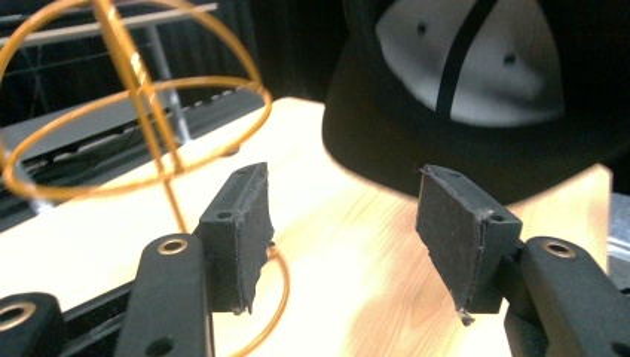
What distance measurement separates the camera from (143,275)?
0.060m

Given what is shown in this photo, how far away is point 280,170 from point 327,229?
5.98 inches

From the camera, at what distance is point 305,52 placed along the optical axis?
1.382 meters

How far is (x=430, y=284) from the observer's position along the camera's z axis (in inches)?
11.97

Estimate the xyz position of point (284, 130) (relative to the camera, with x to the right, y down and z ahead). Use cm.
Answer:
(-5.8, -9.2, 61.3)

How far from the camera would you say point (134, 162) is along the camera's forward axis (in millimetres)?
1788

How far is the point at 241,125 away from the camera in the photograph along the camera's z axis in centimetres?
64.1

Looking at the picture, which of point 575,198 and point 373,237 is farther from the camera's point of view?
point 575,198

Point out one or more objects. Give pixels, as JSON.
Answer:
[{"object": "stand", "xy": [140, 95]}, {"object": "cap", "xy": [387, 149]}]

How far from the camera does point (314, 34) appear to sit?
1.317 meters

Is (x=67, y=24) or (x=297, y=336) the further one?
(x=67, y=24)

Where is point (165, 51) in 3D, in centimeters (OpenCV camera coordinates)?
(-98.8, -84.3, 211.9)

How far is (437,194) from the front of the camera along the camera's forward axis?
93 millimetres

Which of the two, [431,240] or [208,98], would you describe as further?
[208,98]

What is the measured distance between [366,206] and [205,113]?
7.186 ft

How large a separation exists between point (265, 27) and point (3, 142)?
115.8 centimetres

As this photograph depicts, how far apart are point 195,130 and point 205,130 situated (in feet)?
0.244

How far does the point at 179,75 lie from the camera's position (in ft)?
7.348
